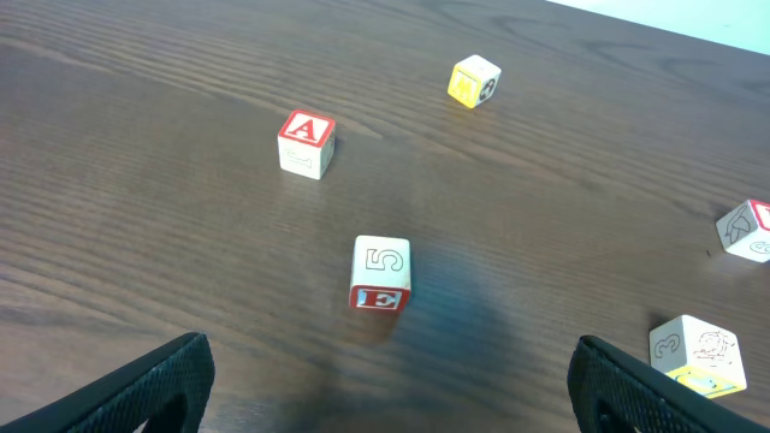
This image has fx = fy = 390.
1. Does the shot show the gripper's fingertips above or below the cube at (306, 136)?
below
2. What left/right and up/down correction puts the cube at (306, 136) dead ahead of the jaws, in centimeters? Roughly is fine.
left: 5; up: 1
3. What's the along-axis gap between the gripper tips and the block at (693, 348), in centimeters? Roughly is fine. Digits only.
8
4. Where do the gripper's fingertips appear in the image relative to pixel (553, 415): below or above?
above
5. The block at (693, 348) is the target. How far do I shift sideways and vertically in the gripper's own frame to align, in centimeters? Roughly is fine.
right: 16; down: 8
